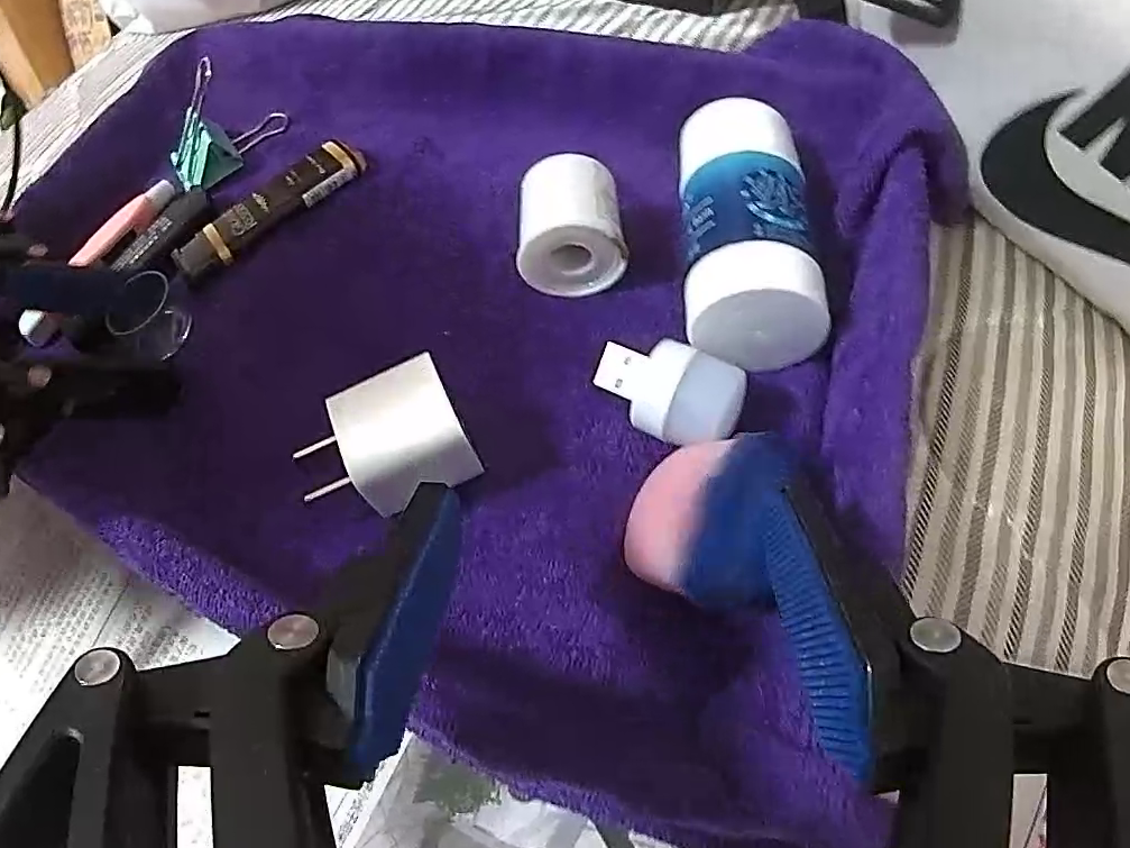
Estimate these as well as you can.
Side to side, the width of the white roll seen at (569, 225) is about 1.1 inches.
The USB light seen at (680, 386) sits 6.1 inches from the camera.
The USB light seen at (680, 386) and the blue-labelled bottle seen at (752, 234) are 1.6 inches apart.
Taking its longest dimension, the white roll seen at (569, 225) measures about 1.6 inches.
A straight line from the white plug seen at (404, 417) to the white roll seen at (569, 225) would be 2.6 inches long.
